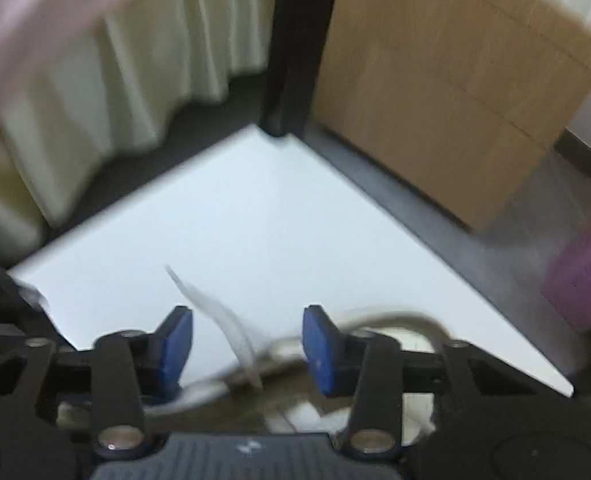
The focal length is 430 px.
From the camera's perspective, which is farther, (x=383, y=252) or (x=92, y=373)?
(x=383, y=252)

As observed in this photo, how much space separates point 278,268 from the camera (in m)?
0.267

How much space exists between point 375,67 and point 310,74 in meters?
0.393

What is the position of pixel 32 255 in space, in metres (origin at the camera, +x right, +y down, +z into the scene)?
(-0.350, 0.025, 0.494)

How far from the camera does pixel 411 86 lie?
614 millimetres

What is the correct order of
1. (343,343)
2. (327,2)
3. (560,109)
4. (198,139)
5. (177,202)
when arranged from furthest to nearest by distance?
(198,139)
(560,109)
(177,202)
(327,2)
(343,343)

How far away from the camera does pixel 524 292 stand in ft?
2.444

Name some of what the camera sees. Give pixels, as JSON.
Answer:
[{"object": "shoe", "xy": [400, 323]}]

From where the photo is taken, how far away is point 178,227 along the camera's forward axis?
0.273 m

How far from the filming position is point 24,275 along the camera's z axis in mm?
240

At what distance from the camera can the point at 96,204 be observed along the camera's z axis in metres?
0.548

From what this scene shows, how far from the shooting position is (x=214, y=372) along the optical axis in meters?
0.229

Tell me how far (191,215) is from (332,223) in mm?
94

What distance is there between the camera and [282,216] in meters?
0.287

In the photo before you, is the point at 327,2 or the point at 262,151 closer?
the point at 327,2

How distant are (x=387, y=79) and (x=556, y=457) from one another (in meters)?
0.664

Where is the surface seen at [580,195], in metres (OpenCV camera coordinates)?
(0.714, -0.096, 0.885)

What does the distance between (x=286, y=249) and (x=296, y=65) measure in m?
0.124
